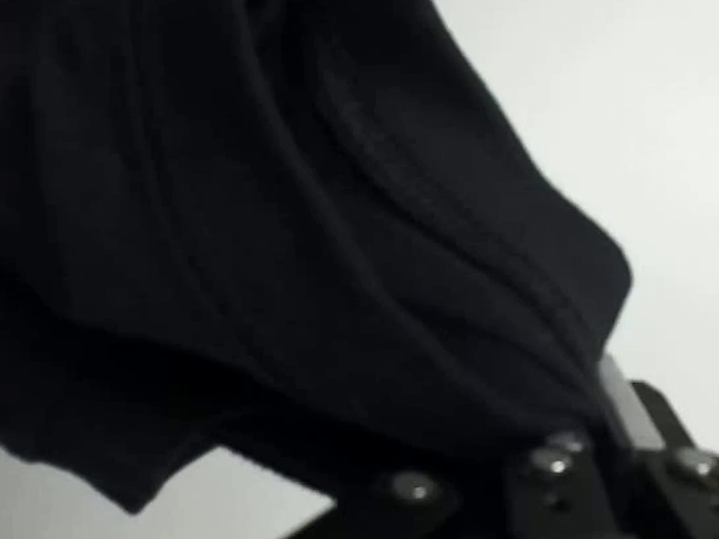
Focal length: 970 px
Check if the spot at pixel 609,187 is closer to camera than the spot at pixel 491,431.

no

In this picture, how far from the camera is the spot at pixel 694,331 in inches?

Somewhere near 32 inches.

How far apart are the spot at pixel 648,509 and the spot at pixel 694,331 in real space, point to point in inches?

Roughly 29 inches in a straight line.

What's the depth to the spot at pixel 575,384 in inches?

About 6 inches from the camera.

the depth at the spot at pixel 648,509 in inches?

I'd say 5 inches.

